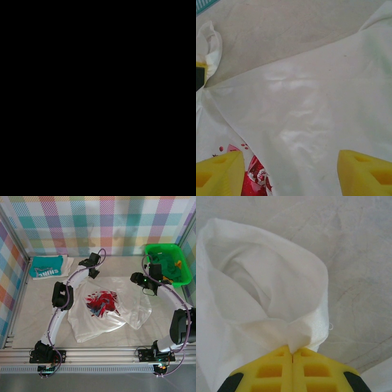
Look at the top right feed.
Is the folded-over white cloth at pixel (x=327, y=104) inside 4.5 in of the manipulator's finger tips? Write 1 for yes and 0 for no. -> 0
